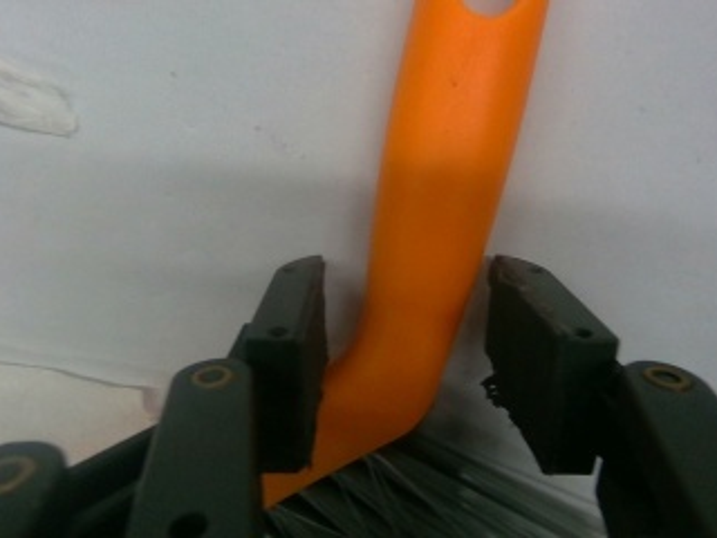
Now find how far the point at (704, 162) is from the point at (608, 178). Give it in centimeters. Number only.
2.0

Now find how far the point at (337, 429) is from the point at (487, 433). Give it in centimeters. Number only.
4.0

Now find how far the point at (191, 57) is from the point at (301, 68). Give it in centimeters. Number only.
2.3

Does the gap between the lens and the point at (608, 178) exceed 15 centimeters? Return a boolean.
False

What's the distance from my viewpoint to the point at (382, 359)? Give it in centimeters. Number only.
8.7

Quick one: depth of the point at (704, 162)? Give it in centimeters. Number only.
9.9

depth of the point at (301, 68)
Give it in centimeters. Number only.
10.2

